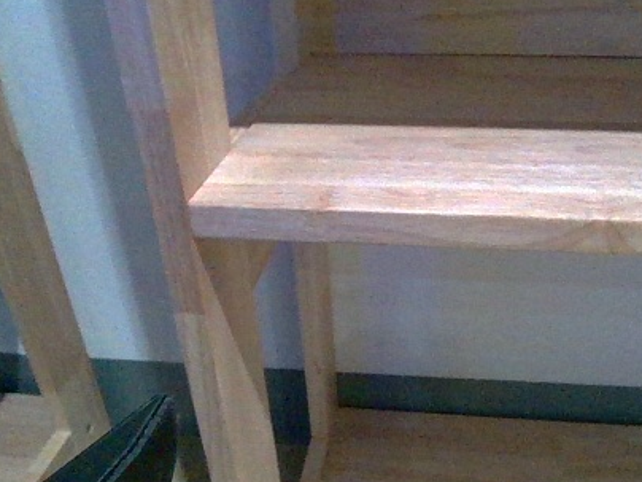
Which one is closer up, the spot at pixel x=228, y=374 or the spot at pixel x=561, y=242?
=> the spot at pixel x=561, y=242
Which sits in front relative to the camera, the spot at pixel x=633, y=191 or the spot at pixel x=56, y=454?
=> the spot at pixel x=633, y=191
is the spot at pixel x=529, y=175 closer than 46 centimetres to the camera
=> yes
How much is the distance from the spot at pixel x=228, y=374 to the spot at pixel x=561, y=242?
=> approximately 18.1 centimetres
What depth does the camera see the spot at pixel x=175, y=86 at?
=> approximately 27.4 centimetres
